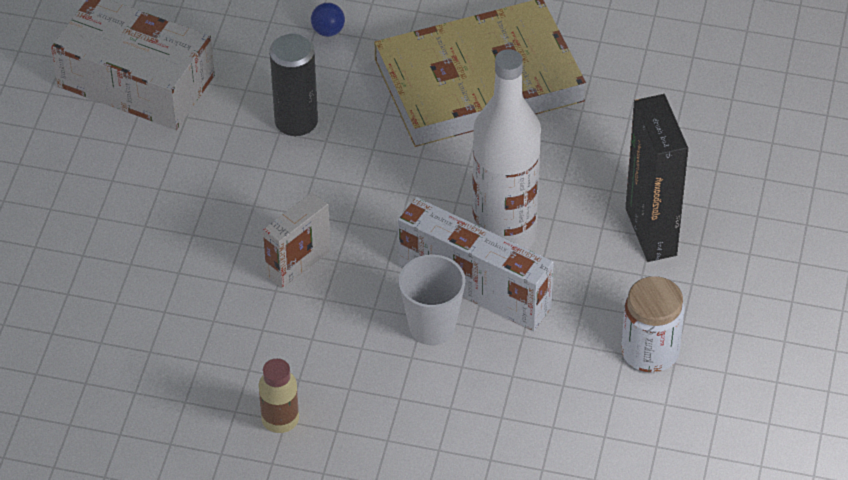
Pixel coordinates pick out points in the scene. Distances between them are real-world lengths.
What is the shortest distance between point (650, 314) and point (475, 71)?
46.8cm

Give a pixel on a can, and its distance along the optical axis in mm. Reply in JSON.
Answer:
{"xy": [294, 84], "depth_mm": 3298}

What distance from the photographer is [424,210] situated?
3190 millimetres

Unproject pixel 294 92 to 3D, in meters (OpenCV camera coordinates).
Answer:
(-0.154, -0.175, 3.309)

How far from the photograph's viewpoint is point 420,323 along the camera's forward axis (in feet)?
10.31

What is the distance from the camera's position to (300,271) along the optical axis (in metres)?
3.24

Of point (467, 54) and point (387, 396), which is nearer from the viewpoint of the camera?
point (387, 396)

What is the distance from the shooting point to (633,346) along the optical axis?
122.96 inches

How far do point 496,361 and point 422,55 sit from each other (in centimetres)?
44.8

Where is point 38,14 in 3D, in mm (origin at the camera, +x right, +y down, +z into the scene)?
(-485, -284, 3506)

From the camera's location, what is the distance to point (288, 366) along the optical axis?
3049mm

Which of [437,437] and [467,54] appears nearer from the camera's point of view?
[437,437]

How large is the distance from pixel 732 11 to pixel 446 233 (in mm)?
567

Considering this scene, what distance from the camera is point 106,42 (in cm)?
337.5

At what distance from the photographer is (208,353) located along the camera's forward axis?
3175 millimetres

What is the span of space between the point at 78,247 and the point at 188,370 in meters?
0.23

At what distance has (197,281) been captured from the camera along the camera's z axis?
3.24 m
